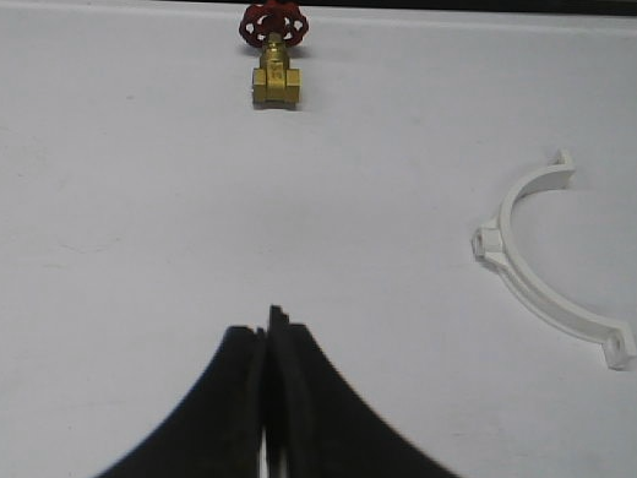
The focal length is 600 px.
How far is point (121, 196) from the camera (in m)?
0.39
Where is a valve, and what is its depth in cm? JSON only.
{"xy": [276, 26], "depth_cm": 46.0}
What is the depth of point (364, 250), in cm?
38.0
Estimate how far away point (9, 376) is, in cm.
31.9
